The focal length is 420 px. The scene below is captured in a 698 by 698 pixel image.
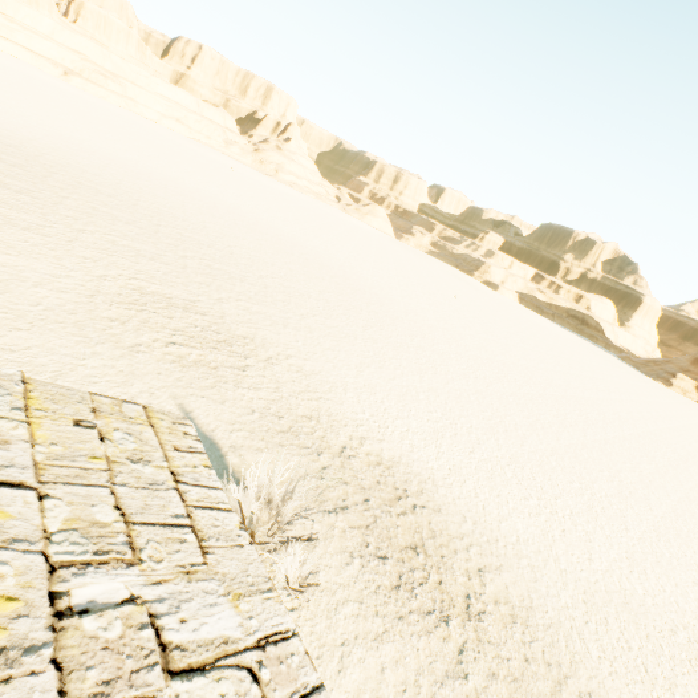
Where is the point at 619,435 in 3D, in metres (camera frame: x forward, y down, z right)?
(24.70, 4.76, 14.90)

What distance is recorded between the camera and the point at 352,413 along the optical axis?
11529 mm

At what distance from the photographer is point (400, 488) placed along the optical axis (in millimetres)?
9465

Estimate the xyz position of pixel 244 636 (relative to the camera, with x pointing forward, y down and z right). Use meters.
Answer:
(1.62, 1.07, -0.40)

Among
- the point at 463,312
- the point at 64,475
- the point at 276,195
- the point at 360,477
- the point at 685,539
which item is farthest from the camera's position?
the point at 276,195

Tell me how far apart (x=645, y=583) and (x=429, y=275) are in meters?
51.6

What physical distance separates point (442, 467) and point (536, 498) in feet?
10.6

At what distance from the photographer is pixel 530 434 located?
56.7ft

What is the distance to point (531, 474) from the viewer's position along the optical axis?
13.8 metres

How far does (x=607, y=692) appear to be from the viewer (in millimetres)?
7276

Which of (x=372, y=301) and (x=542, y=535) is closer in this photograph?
(x=542, y=535)

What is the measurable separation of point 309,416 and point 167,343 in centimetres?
388

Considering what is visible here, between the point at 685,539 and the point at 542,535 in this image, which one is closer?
the point at 542,535

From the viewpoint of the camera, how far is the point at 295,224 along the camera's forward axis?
135ft

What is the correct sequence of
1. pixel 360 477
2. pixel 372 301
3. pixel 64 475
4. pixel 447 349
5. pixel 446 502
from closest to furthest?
pixel 64 475 < pixel 360 477 < pixel 446 502 < pixel 447 349 < pixel 372 301

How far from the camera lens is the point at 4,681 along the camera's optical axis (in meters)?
1.02

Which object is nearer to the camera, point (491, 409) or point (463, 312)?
point (491, 409)

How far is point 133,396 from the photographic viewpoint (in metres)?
7.81

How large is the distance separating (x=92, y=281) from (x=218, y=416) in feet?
19.0

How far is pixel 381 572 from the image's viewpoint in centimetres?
708

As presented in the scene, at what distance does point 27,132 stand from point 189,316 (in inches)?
828

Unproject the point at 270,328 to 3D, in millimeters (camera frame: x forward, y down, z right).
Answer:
(14084, -716, -2678)

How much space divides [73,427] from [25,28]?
316ft
